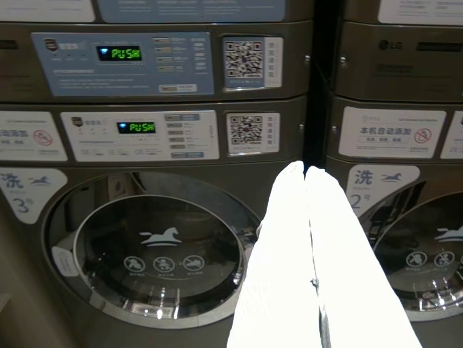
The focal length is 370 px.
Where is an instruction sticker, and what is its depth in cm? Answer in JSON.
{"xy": [383, 133], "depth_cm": 71.5}
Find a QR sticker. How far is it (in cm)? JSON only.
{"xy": [252, 127], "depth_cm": 70.3}
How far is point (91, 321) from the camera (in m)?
1.08
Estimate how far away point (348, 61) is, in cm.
64.6
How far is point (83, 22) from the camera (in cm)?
56.3
